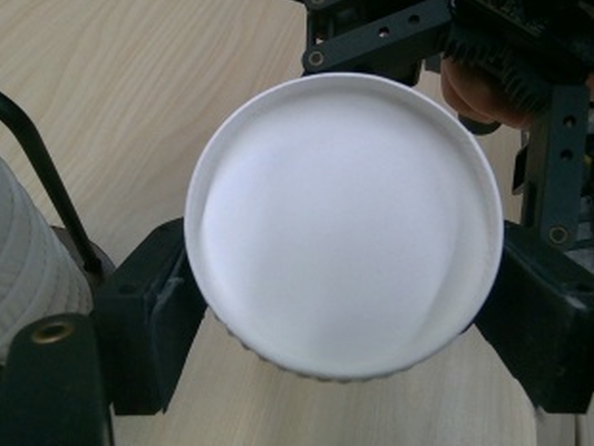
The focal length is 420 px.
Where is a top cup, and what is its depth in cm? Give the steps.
Position in the image: (343, 232)
Edge pixels: (186, 225), (501, 225)
Span in pixels = 501 - 186 = 315 px
Real span ≈ 5.8 cm
Depth = focal length · real span / span in pixels = 420 · 5.8 / 315 = 7.7 cm
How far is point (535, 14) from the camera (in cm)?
12.0
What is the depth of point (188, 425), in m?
0.20
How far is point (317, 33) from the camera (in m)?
0.15
